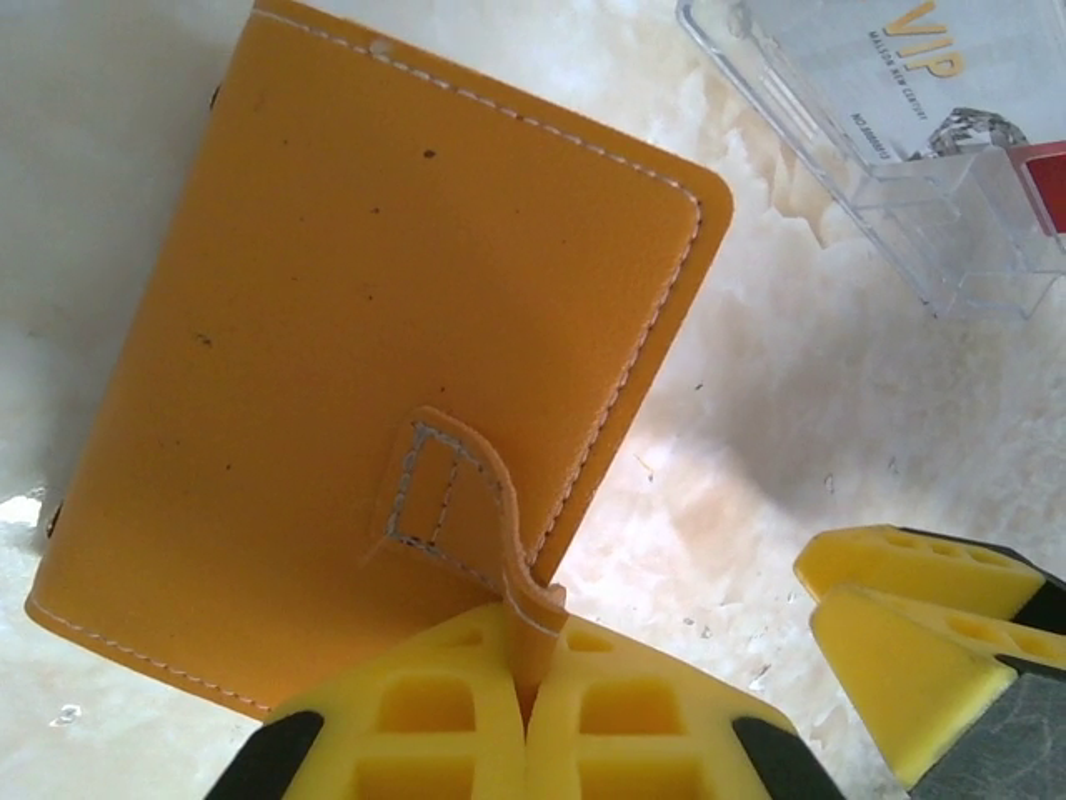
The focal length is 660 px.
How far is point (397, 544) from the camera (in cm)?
9.3
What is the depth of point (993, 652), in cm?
13.6
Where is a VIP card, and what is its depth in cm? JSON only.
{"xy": [866, 67], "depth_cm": 17.0}
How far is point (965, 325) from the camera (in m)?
0.295
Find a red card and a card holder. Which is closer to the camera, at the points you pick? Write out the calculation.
Red card: at (1046, 175), depth ≈ 21.6 cm
Card holder: at (383, 334), depth ≈ 8.8 cm
Compare the depths: 8.8 < 21.6
Answer: card holder
